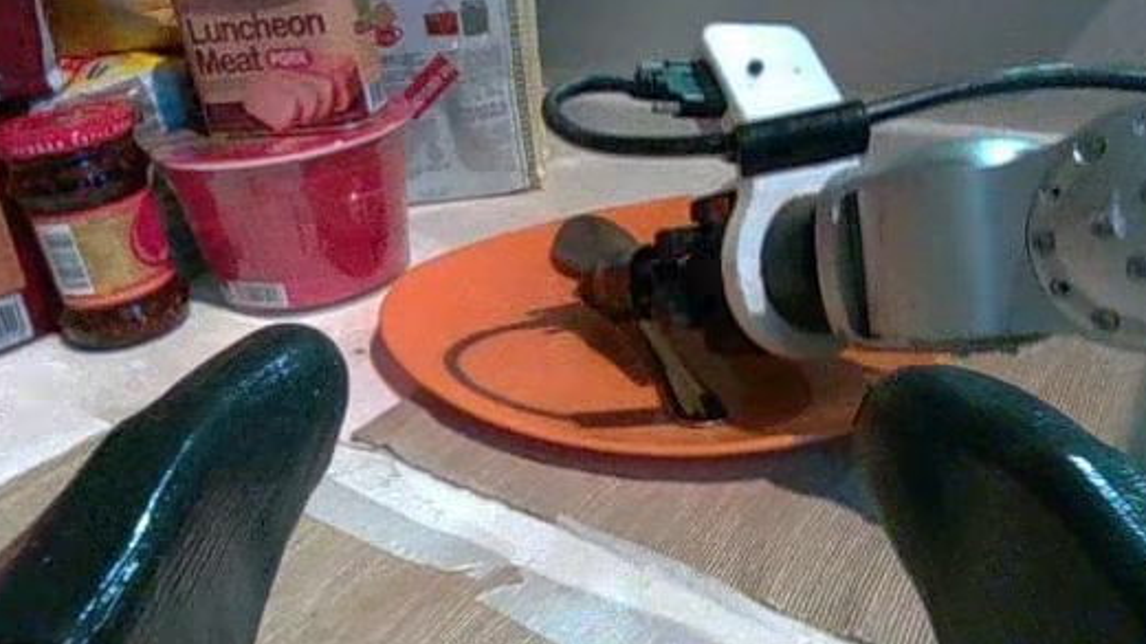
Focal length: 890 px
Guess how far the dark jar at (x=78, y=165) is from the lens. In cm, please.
Estimated at 37.7 centimetres.

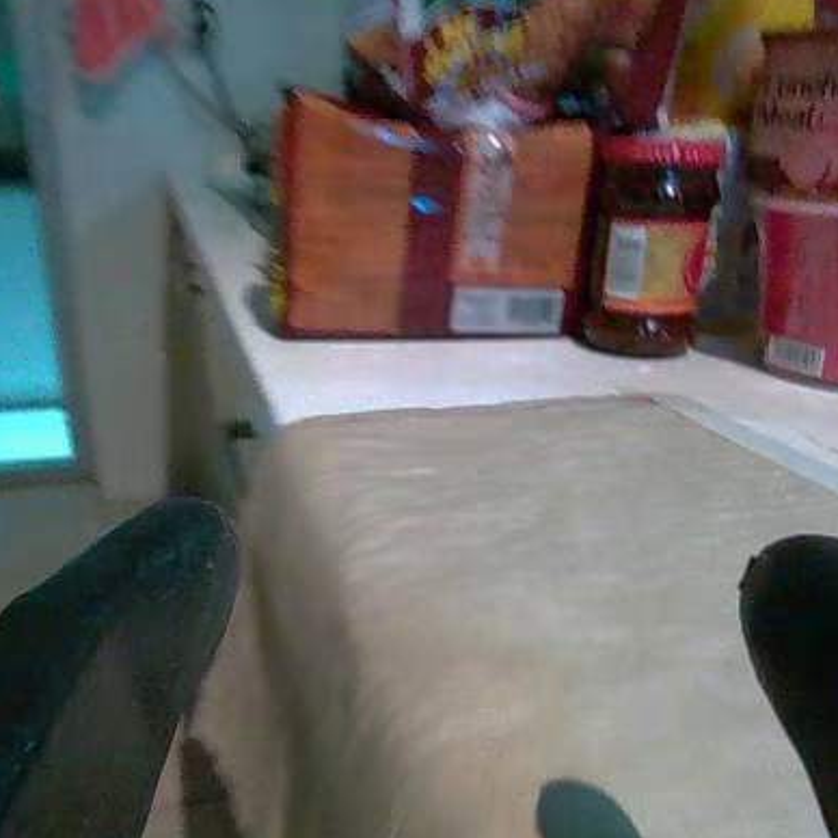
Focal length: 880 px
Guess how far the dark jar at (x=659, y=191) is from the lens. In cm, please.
Estimated at 42.2 centimetres.

